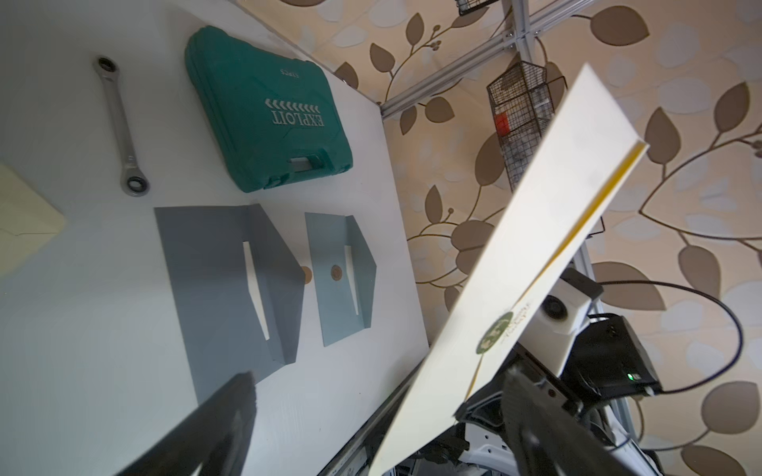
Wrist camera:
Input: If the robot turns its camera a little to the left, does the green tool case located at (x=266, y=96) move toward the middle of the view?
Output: Yes.
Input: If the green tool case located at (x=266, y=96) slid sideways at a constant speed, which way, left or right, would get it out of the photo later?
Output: Right.
